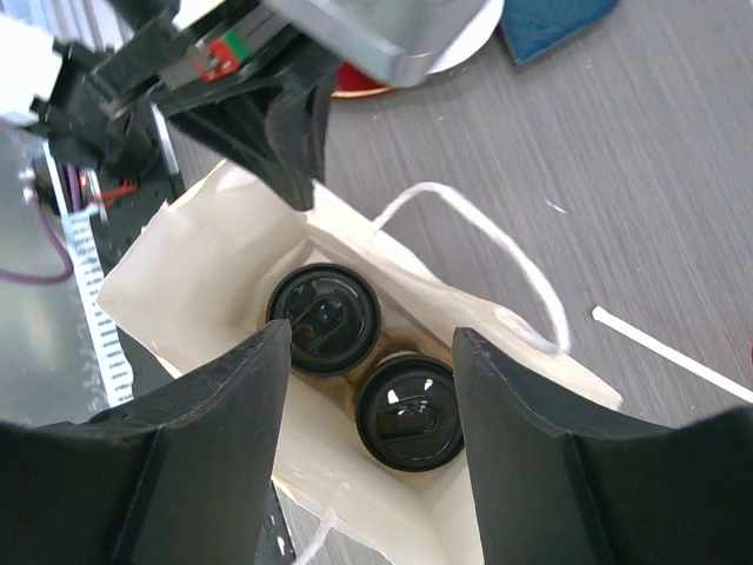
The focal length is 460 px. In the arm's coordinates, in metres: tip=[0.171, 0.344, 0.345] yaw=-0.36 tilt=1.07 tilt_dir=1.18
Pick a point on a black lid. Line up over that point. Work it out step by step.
Black lid: at (406, 411)
Where the gripper would land: (359, 357)
Offset right in the picture ~ 0.035 m
Offset up in the picture ~ -0.039 m
Picture right, in the arm's axes = (cos(yaw), sin(yaw)) = (cos(-0.36), sin(-0.36)) = (0.936, -0.352)
Picture up, in the arm's axes = (-sin(yaw), cos(yaw)) = (0.352, 0.936)
Move = offset right * picture right + offset up * picture up = 0.035 * (0.936, -0.352) + (-0.039) * (0.352, 0.936) = (0.019, -0.049) m
New position = tip + move = (0.171, 0.344) + (0.019, -0.049) = (0.190, 0.295) m
Length of the move = sqrt(0.019**2 + (-0.049)**2) = 0.053 m
Already lined up (within 0.02 m)? 0.053 >= 0.02, so no
